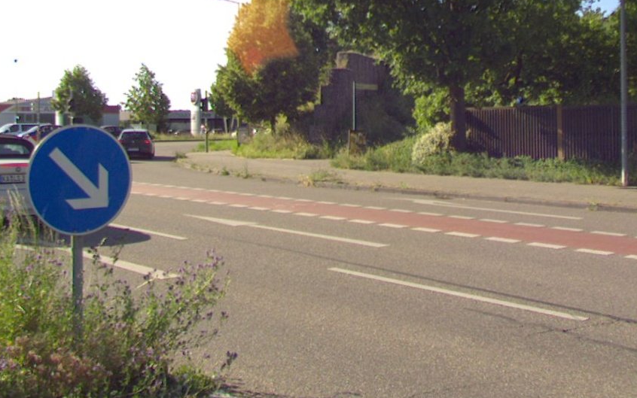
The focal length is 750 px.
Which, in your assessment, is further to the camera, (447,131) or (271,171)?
(271,171)

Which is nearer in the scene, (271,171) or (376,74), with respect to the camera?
(271,171)

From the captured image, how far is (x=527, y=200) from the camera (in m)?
15.8

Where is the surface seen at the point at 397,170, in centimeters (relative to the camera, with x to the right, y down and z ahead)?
(246, -86, 2308)

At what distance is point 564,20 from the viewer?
2606 centimetres

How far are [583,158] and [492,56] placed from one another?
12.6 ft

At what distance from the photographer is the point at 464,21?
20.0m

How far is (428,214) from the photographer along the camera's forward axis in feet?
44.9

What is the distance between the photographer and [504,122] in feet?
75.8

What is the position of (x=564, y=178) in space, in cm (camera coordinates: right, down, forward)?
(634, -51, 1914)

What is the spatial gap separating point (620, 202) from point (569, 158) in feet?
22.0

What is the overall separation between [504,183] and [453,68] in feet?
12.4

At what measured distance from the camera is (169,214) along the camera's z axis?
13.7 meters

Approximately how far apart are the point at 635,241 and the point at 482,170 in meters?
11.1

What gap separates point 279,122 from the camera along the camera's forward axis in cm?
4191

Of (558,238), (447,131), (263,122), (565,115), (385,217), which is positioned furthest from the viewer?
(263,122)

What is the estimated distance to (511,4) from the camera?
69.9 feet

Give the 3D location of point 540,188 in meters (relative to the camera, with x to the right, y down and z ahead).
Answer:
(5.27, -0.24, 17.71)

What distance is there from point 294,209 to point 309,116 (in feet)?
78.6

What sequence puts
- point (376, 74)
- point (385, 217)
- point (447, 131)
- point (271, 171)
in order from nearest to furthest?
1. point (385, 217)
2. point (447, 131)
3. point (271, 171)
4. point (376, 74)

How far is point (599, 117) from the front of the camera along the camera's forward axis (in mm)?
20739

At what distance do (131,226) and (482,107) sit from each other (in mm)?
17273

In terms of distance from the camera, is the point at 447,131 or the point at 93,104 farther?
the point at 93,104
